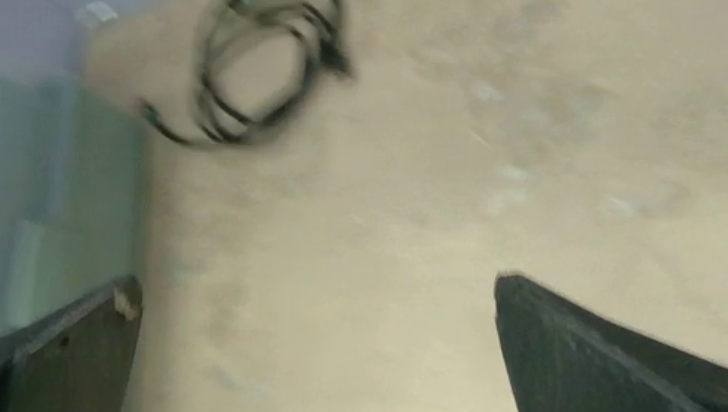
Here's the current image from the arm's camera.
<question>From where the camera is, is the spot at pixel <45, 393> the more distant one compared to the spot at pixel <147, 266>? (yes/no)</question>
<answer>No.</answer>
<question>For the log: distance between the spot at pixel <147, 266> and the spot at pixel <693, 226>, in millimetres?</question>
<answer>~469 millimetres.</answer>
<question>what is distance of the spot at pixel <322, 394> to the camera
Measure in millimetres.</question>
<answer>~487 millimetres.</answer>
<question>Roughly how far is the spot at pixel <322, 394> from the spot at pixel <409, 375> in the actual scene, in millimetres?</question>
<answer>~74 millimetres.</answer>
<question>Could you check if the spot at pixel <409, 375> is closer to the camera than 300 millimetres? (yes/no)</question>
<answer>No.</answer>
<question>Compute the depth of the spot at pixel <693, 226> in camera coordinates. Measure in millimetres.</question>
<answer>~389 millimetres.</answer>
